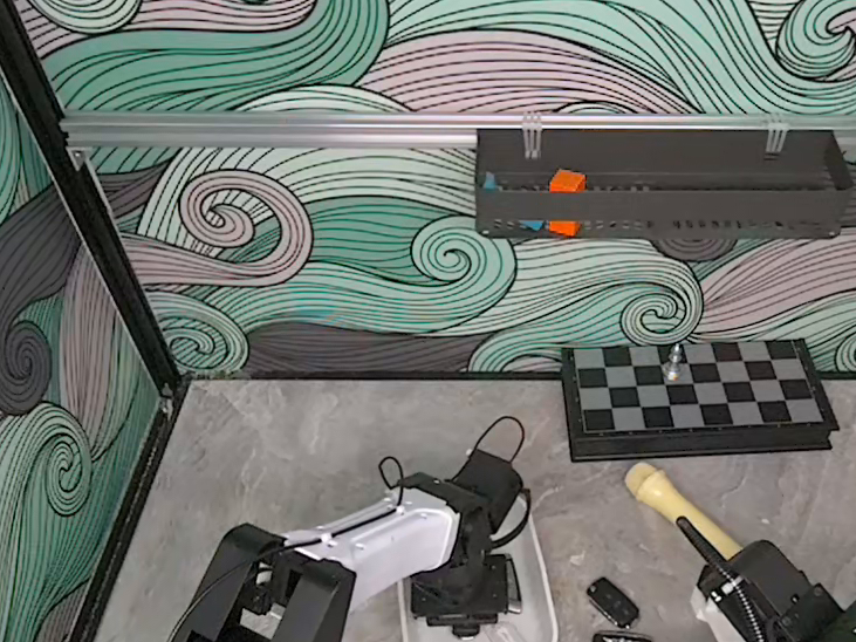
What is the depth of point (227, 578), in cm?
54.7
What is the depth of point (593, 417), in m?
1.134
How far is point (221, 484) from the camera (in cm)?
111.7
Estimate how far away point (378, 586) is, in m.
0.632
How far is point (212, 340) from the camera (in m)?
1.240
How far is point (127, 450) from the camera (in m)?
1.171
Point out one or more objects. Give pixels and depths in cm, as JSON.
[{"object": "black flip key with ring", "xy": [602, 591], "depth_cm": 99.9}, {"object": "black silver chessboard", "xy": [675, 400], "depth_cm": 115.7}]
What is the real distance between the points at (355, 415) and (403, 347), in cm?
12.2
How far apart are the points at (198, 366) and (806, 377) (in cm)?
88.3
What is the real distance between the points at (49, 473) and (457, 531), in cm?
56.1
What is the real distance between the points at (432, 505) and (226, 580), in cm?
19.8
